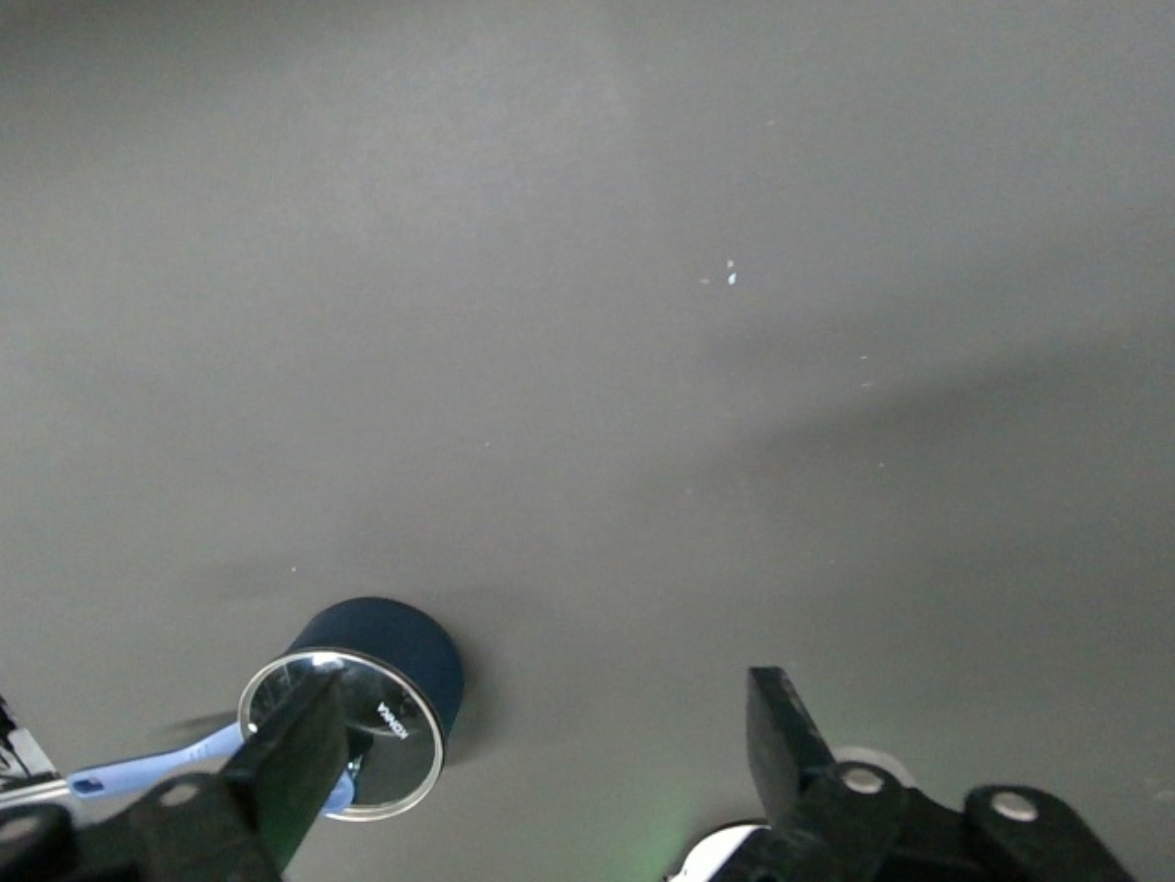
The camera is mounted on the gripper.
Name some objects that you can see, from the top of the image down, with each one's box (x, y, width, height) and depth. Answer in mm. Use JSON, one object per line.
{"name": "dark blue cup", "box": [239, 597, 225, 223], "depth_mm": 547}
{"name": "light blue brush", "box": [66, 722, 288, 92], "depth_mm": 599}

